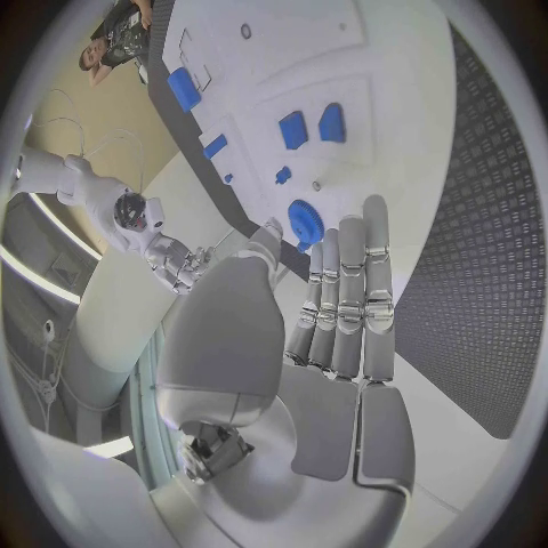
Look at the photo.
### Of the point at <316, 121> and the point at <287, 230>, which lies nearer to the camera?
The point at <316, 121>

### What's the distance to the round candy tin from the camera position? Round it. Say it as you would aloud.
No round candy tin visible

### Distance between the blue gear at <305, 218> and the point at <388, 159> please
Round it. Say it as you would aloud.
Twelve centimetres

